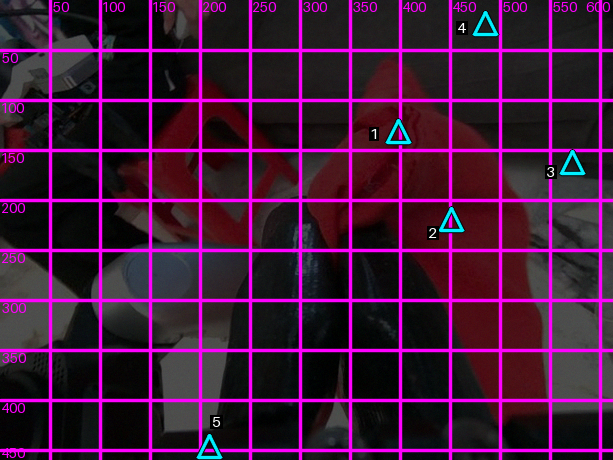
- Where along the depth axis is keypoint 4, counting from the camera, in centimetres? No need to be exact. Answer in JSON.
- {"value_cm": 66}
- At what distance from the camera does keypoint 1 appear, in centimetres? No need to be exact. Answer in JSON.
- {"value_cm": 7}
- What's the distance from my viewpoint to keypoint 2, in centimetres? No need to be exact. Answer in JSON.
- {"value_cm": 11}
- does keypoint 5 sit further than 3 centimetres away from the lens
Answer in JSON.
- {"value": true}
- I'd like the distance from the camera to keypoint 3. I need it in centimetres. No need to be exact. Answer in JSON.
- {"value_cm": 92}
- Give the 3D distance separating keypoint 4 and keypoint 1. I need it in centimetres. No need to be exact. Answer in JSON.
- {"value_cm": 73}
